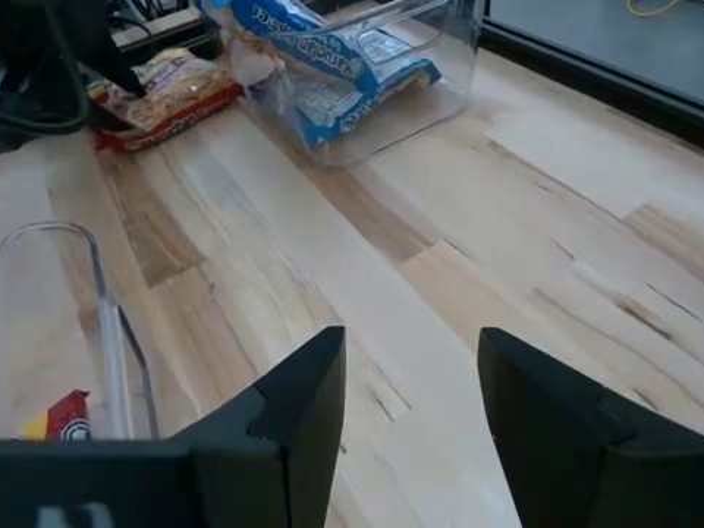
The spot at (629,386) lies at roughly 21 cm from the camera.
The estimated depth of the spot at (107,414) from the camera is 24 cm.
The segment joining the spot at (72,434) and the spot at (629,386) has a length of 25 cm.
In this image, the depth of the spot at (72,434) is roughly 21 cm.
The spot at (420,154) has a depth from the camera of 35 cm.
